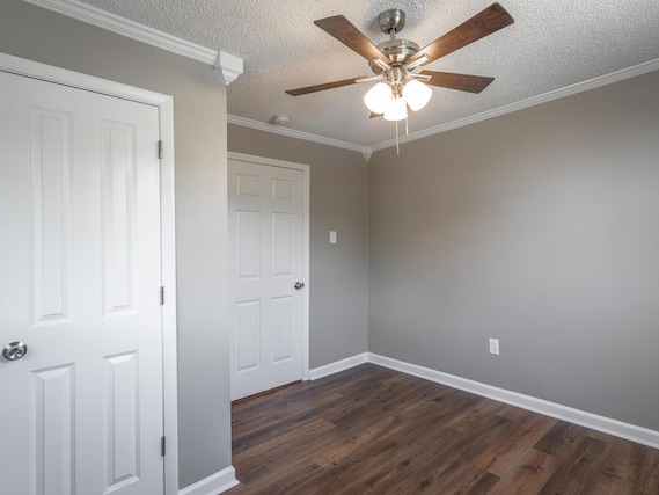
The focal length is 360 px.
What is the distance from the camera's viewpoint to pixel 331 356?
367 cm

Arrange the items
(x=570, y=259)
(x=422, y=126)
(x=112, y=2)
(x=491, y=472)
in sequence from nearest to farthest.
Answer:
(x=112, y=2), (x=491, y=472), (x=570, y=259), (x=422, y=126)

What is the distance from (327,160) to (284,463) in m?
2.64

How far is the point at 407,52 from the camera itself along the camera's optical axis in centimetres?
159

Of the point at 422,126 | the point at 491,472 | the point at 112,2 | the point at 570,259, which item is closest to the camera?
the point at 112,2

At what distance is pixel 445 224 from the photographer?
128 inches

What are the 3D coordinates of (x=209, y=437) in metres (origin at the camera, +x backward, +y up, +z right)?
(-1.96, -1.02, -0.64)

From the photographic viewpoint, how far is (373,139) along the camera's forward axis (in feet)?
12.0

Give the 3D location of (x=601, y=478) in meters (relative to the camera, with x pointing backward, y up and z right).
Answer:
(-1.92, -1.26, 1.49)

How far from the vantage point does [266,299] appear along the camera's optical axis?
3.27 metres

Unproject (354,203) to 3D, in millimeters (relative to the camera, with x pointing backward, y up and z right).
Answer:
(-3869, 474, 279)

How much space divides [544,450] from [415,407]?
0.92 m

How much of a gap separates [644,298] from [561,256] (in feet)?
1.74

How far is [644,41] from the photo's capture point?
6.09 feet

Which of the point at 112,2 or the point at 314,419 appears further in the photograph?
the point at 314,419

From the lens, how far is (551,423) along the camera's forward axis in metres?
2.49

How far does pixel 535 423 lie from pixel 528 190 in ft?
5.57

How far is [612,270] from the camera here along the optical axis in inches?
90.8

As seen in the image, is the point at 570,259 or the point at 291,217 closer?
the point at 570,259

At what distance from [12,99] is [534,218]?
307 centimetres

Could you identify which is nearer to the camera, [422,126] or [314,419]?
[314,419]

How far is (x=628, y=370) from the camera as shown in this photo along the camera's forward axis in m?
2.25

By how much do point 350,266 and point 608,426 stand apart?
95.4 inches
